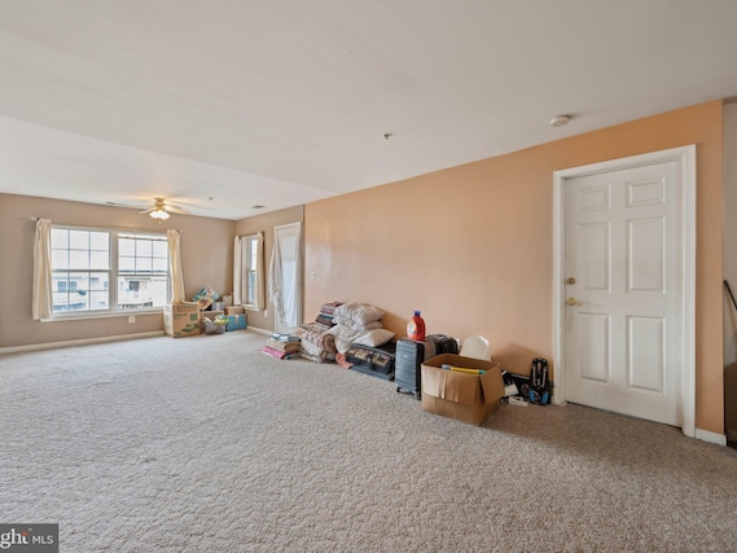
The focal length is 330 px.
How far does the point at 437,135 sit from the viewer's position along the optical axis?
2837mm

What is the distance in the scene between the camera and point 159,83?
2144 millimetres

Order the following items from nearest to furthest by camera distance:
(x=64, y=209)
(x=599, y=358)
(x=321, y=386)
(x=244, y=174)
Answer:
(x=599, y=358) < (x=321, y=386) < (x=244, y=174) < (x=64, y=209)

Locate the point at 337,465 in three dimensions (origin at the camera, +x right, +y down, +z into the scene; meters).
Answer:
(-0.19, 1.17, 2.03)

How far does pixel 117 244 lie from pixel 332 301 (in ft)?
14.1

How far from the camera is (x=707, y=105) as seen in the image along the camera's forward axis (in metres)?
2.18

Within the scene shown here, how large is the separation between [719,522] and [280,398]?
3.03m

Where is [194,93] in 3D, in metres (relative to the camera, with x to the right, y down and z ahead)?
(-1.17, -1.24, 2.27)

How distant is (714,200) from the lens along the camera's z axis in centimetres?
215

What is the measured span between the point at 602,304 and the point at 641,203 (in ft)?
2.82

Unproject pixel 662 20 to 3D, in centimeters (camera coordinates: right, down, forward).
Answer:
(141, -123, 149)

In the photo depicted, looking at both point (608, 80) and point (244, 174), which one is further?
point (244, 174)

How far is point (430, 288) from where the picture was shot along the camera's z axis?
3.88 m

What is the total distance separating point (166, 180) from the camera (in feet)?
14.7

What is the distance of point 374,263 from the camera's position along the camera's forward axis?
14.9ft

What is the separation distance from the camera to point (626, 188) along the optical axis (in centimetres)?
256

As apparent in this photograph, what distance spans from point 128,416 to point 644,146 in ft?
15.4

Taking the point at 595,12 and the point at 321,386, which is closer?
the point at 595,12

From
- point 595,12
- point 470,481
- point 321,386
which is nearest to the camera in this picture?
point 595,12

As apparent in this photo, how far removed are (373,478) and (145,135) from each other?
3.25 metres

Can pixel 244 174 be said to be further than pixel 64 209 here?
No

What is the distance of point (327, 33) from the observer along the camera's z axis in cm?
166

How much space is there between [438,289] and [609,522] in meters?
2.53
